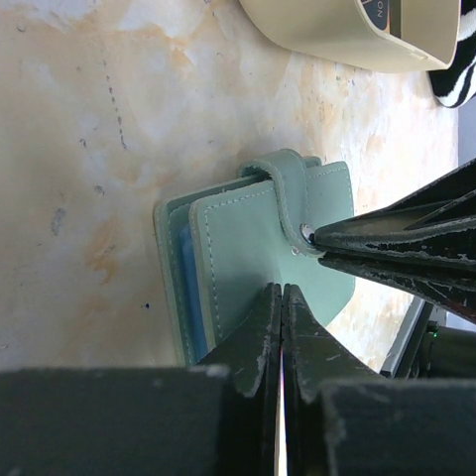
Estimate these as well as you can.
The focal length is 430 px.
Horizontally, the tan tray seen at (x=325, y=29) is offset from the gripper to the right.
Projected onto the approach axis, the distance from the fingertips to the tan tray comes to six centimetres.
